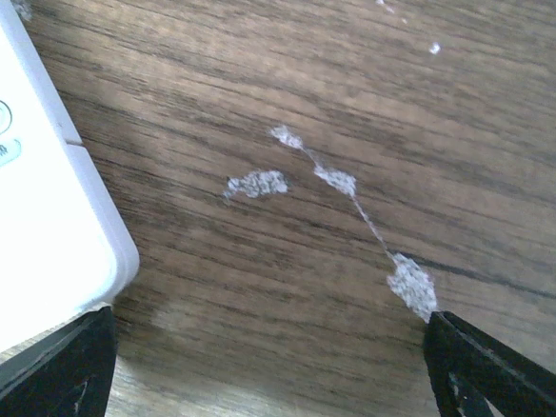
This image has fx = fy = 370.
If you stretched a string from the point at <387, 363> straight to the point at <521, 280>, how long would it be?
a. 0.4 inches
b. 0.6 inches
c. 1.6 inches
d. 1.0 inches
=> c.
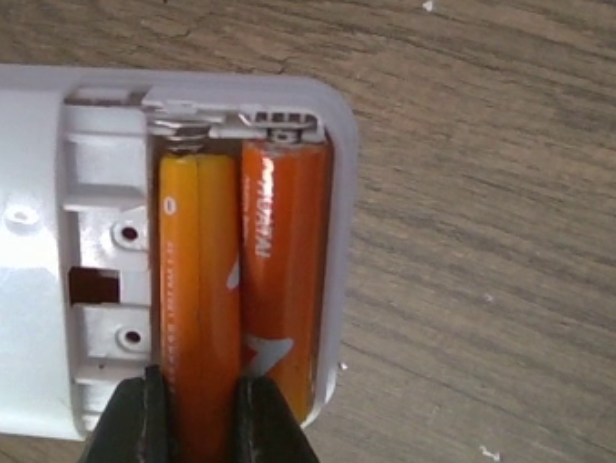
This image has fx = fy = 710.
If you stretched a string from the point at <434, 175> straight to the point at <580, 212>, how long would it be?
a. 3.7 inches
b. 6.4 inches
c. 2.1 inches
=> c.
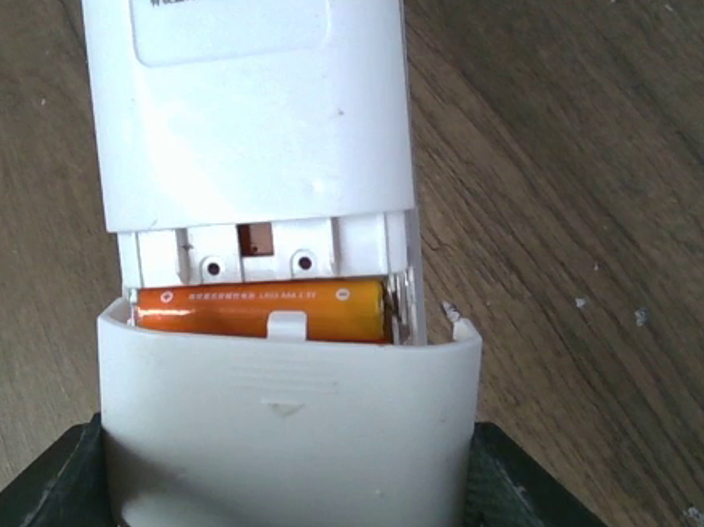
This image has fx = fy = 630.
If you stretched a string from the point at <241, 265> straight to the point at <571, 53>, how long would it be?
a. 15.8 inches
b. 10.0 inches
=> b.
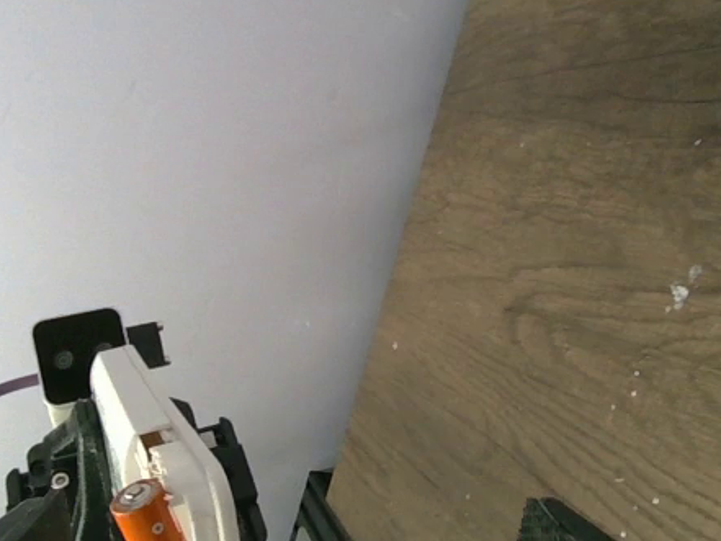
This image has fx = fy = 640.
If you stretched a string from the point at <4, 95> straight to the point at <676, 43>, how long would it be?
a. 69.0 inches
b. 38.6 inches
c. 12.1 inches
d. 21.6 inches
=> d.
